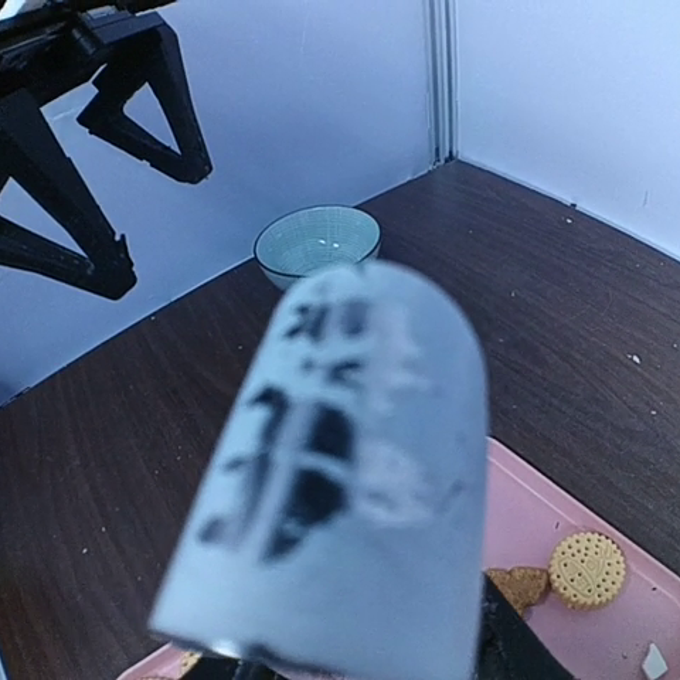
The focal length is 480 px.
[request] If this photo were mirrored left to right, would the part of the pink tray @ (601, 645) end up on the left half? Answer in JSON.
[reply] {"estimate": "yes"}
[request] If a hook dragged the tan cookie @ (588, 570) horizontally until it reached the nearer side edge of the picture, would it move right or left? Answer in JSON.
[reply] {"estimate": "right"}
